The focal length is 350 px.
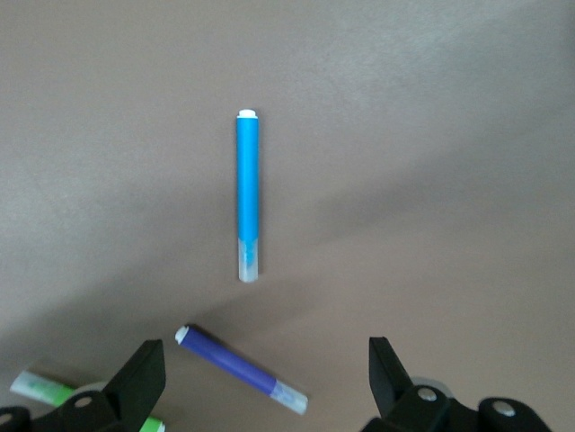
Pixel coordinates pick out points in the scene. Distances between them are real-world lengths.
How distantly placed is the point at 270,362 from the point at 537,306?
245 mm

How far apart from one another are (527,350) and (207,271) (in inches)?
11.86

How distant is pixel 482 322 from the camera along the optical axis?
31.0 cm

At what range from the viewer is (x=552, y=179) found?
0.284 m

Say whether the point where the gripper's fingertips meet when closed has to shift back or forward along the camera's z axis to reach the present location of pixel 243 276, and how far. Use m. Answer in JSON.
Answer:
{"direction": "forward", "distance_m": 0.115}

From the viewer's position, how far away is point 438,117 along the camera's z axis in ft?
0.881

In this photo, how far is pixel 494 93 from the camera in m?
0.266

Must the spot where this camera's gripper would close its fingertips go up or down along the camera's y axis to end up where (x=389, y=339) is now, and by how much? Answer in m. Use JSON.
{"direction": "down", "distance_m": 0.049}

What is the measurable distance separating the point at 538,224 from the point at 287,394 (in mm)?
261

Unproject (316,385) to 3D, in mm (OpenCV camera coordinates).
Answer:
(25, 154, 316)

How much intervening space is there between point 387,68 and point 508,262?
0.194 meters

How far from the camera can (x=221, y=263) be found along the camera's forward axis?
0.286 metres

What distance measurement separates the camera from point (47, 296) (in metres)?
0.284

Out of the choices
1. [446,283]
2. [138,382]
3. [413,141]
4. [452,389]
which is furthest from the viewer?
[452,389]

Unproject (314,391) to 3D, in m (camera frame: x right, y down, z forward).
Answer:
(0.022, 0.160, 0.318)

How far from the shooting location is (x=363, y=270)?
0.293 metres

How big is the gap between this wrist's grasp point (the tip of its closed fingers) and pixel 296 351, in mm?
156

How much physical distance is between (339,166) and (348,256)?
0.074m

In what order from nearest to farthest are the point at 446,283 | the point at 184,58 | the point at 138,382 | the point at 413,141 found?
the point at 138,382 < the point at 184,58 < the point at 413,141 < the point at 446,283

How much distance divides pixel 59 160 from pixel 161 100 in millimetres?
91

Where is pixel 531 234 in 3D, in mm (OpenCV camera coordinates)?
(206, 15, 294)

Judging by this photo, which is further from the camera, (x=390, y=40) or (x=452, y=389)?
(x=452, y=389)

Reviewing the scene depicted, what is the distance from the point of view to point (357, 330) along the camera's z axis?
306 millimetres

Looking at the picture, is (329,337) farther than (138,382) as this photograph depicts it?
Yes

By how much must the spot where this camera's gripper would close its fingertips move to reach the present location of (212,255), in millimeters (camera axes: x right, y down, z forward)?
(-52, -29, 120)

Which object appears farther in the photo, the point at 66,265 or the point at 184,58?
the point at 66,265

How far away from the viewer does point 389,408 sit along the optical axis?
116 millimetres
